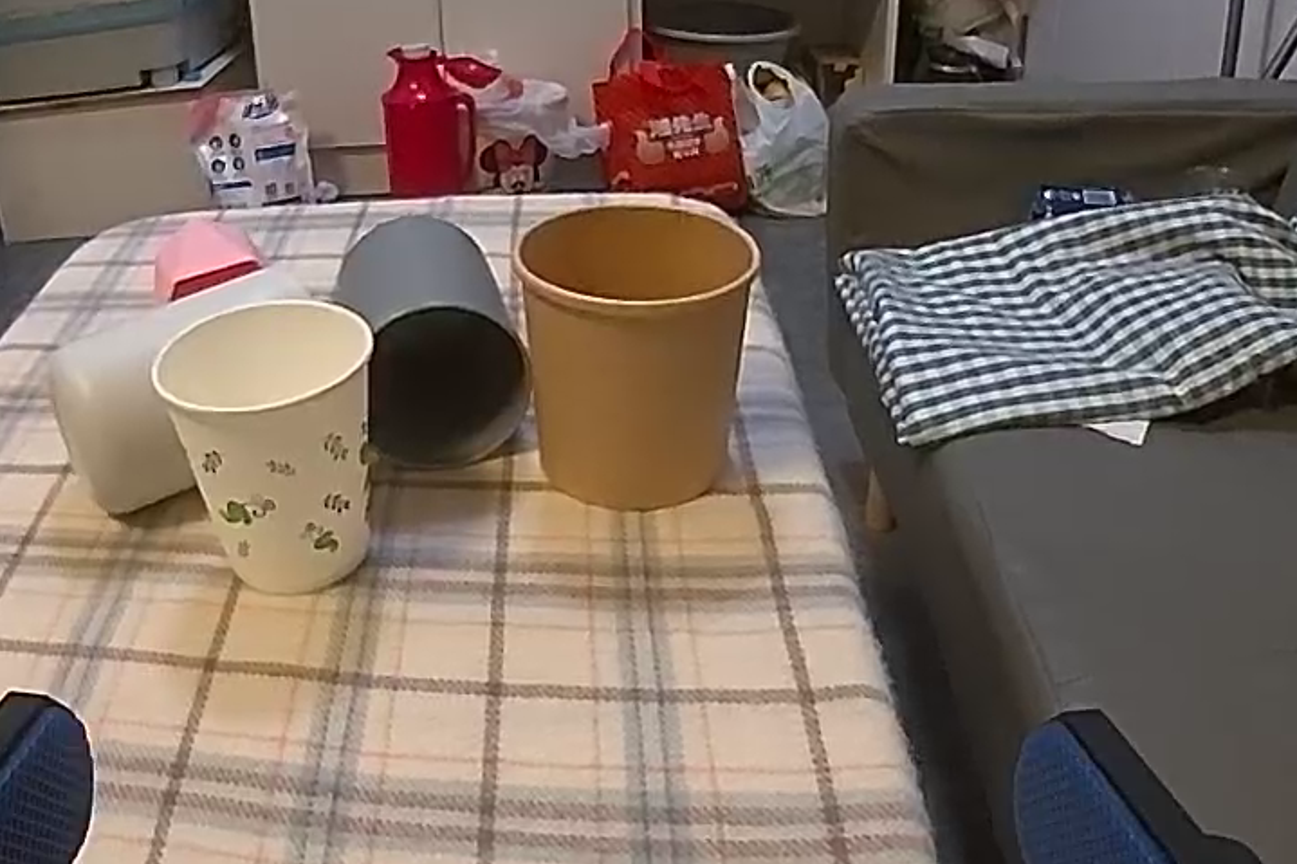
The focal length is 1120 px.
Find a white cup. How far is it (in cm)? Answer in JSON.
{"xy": [303, 457], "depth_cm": 33.9}
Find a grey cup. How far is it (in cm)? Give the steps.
Position in the image: (444, 368)
Endpoints: (404, 218), (465, 463)
Size in the image = √((465 - 404)² + (463 - 218)²) = 252 px
Real size ≈ 10.8 cm
Depth = focal length × real size / size in the image = 1120 × 10.8 / 252 = 48.0 cm
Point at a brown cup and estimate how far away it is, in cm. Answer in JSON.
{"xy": [664, 352], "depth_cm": 36.7}
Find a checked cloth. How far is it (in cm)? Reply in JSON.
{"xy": [1124, 311], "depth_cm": 85.1}
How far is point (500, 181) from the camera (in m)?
1.802
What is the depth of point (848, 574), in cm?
36.8
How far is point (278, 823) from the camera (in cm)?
28.5
